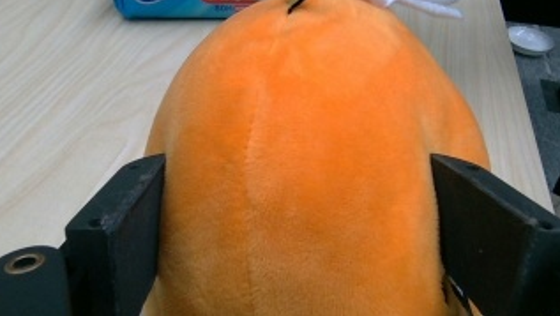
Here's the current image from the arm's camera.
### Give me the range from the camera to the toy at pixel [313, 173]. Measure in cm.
7.4 cm

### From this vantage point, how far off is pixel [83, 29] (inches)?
11.4 in

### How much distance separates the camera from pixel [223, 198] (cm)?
7.4 cm

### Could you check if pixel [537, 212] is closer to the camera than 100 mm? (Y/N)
Y

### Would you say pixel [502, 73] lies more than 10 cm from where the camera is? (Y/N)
Y

